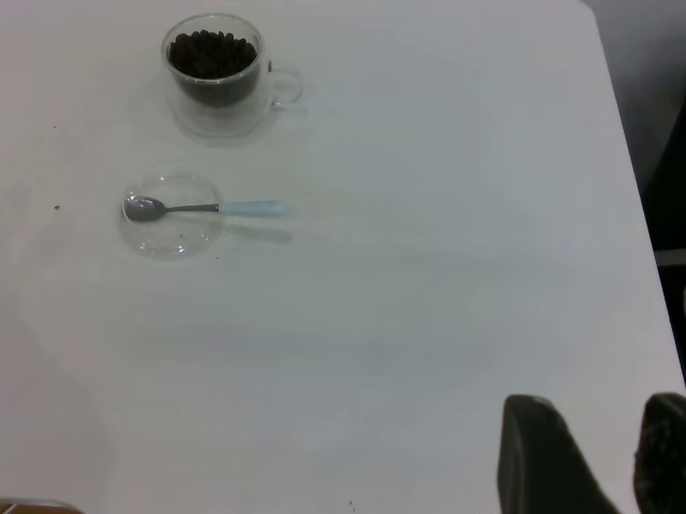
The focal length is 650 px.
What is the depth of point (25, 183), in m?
0.575
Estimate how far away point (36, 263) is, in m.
0.533
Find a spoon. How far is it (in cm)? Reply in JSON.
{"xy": [139, 208], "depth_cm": 55.6}
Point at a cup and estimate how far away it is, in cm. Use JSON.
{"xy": [222, 107], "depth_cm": 58.5}
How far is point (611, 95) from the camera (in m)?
0.656
